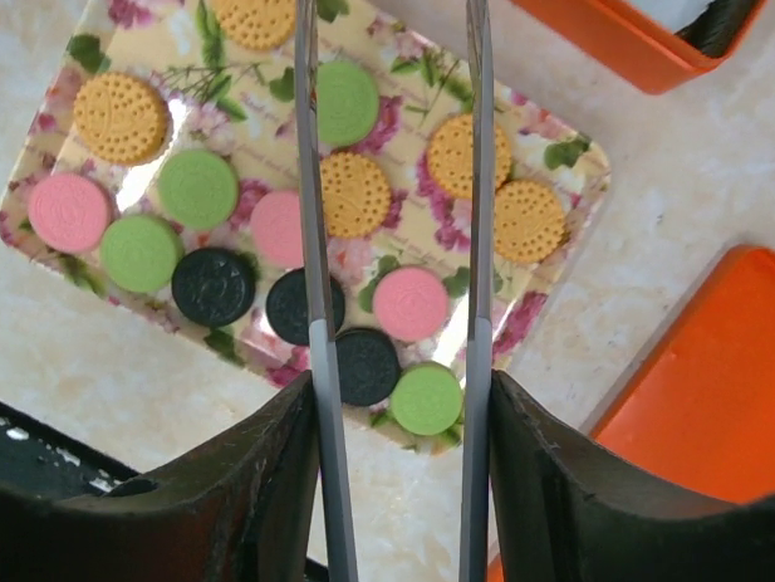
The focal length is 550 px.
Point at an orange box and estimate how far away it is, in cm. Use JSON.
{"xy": [603, 25], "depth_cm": 28.2}
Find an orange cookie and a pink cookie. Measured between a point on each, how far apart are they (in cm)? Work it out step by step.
Orange cookie: pixel (119, 107), depth: about 29.3 cm
Pink cookie: pixel (411, 301), depth: about 32.3 cm
Offset across the image: about 19.0 cm
Depth offset = 32.3 - 29.3 = 3.0 cm
Total distance = sqrt(offset across the image^2 + depth offset^2) = sqrt(19.0^2 + 3.0^2) = 19.2 cm
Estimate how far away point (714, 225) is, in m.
0.340
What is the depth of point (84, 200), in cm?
30.3
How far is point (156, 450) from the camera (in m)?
0.338
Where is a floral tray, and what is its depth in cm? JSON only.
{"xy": [152, 38], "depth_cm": 29.9}
